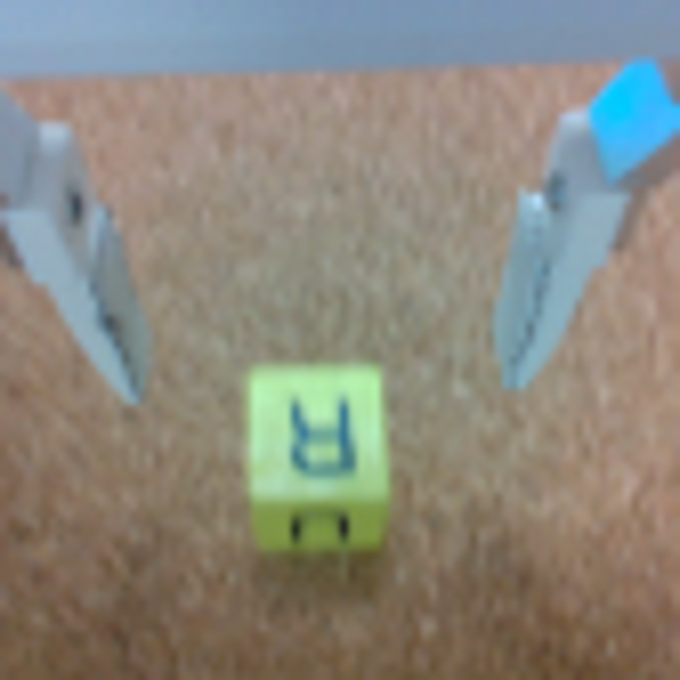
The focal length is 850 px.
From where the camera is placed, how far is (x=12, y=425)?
0.791 ft

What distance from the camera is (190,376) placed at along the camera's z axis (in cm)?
25.2

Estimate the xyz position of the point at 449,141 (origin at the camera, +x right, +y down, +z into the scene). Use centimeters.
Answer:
(3.6, -7.1, 30.3)

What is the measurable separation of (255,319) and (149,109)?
0.308 feet

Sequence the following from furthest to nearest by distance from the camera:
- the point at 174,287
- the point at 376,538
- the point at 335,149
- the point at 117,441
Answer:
the point at 335,149, the point at 174,287, the point at 117,441, the point at 376,538

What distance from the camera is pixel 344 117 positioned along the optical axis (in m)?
0.305

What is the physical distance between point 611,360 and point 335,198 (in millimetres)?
104

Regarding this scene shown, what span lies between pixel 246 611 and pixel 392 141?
16.7 centimetres

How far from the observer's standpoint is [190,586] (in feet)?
0.728

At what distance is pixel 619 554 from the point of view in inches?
9.15

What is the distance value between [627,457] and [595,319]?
1.82 inches

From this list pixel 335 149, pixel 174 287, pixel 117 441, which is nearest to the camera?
pixel 117 441

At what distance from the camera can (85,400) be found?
24.6 centimetres

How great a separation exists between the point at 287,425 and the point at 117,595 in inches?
2.53

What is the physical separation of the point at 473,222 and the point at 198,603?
14.9 cm

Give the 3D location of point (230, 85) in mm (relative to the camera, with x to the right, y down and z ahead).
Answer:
(-42, -93, 309)

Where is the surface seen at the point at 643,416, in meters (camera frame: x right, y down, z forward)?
(0.087, 0.022, 0.253)

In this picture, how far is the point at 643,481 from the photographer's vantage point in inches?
9.59

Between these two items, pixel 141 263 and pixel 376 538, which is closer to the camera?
pixel 376 538

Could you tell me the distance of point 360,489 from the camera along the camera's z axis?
200 millimetres

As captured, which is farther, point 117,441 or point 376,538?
point 117,441

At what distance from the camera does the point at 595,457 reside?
9.67 inches

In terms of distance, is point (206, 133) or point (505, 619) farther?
point (206, 133)
